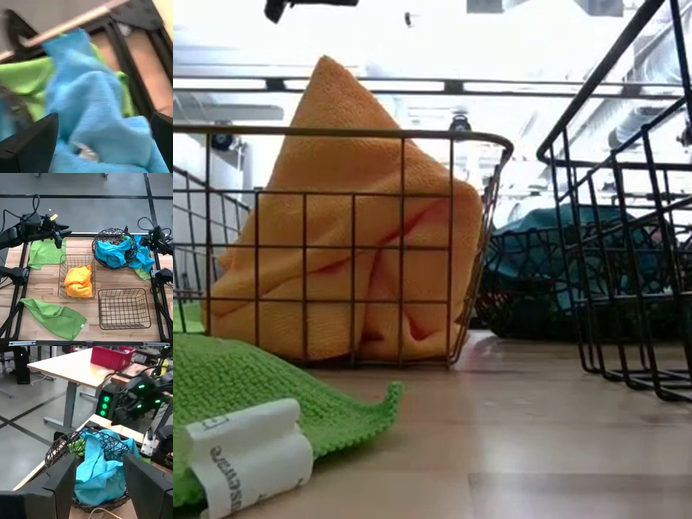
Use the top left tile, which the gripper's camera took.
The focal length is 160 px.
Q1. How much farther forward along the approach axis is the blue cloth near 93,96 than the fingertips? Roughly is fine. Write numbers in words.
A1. Six centimetres.

